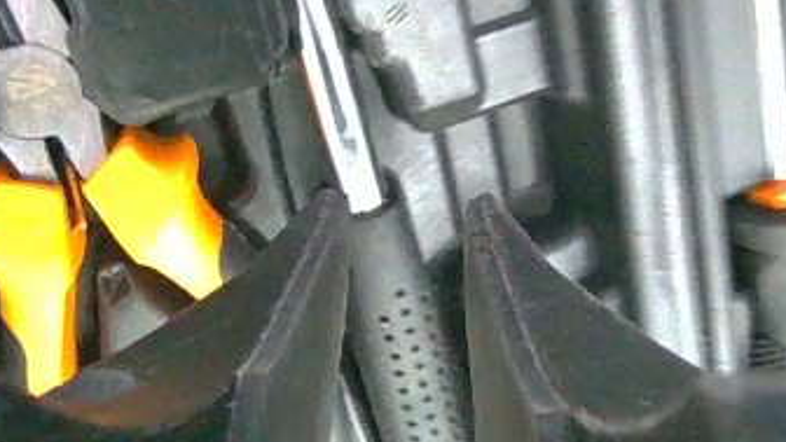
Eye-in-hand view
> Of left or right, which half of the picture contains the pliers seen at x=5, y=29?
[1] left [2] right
1
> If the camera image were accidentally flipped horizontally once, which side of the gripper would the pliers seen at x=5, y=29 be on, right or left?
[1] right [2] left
1
